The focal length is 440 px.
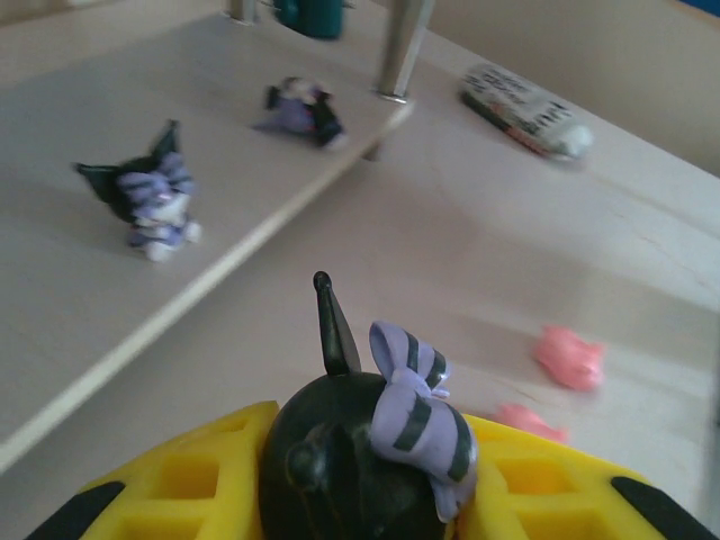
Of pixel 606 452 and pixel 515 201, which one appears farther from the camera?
pixel 515 201

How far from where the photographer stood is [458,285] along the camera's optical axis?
343mm

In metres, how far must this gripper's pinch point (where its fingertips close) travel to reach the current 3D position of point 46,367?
0.16

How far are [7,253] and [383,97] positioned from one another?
0.28 meters

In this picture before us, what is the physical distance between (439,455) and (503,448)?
18 millimetres

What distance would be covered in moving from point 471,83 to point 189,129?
0.34m

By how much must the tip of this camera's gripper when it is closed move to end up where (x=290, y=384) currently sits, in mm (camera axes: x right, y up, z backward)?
(-44, -35, -174)

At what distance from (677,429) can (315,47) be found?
41.4 centimetres

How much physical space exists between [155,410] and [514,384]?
0.22m

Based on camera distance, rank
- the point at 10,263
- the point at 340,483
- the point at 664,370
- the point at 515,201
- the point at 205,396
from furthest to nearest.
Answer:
the point at 515,201 → the point at 664,370 → the point at 205,396 → the point at 10,263 → the point at 340,483

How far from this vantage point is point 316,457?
62 mm

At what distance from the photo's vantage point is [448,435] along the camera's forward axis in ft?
0.20

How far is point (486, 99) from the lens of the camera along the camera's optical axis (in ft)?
1.61

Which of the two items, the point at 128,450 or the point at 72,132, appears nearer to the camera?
the point at 128,450

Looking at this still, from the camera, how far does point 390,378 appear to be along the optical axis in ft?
0.23

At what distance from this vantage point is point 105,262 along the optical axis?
220 mm

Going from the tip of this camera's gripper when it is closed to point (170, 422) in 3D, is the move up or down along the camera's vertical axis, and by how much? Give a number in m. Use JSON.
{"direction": "down", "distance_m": 0.049}

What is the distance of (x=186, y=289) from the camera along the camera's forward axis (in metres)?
0.22

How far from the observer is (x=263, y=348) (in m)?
0.28

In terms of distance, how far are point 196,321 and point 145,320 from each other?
7.6cm

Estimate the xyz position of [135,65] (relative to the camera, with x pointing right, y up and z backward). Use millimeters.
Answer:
(-168, 152, -327)

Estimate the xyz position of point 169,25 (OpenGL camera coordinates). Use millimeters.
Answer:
(-217, 277, -497)

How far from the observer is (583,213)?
432mm

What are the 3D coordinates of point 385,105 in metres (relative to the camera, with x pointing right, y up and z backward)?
(0.020, 0.134, -0.360)

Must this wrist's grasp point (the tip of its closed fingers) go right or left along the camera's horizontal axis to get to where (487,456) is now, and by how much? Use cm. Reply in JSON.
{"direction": "right", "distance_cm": 1.9}

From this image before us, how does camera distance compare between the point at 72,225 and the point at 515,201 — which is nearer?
the point at 72,225

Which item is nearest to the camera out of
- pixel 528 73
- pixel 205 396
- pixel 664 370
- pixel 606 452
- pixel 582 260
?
pixel 205 396
